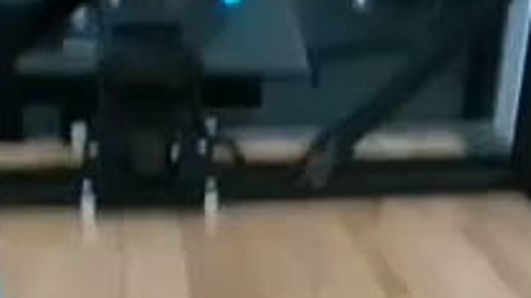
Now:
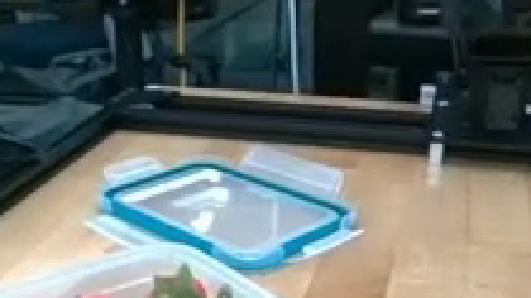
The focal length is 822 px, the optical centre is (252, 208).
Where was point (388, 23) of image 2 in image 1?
[37, 61]
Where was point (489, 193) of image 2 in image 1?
[143, 247]
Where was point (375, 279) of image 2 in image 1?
out of view
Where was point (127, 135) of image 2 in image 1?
out of view
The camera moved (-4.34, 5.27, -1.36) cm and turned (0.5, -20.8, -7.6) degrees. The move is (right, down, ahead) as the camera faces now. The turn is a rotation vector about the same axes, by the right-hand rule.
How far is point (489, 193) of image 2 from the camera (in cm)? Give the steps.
Same point in image 1: (143, 247)
Lens distortion: small
Without the rotation = (143, 247) rotated by (-0.5, 20.8, 7.6) degrees = (440, 260)
Disparity in y = 260 - 193 = 67 px
Pixels from centre = 260 - 208 = 52 px
Depth = (focal length * move down - pixels from centre * move ahead) / disparity = (822 * 5.27 - 52 * (-1.36)) / 67 = (4331.94 - (-70.72)) / 67 = 4402.66 / 67 = 65.7 cm
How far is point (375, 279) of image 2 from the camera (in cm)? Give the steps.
Same point in image 1: out of view, so can't triangulate
Estimated depth ~ 51.3 cm
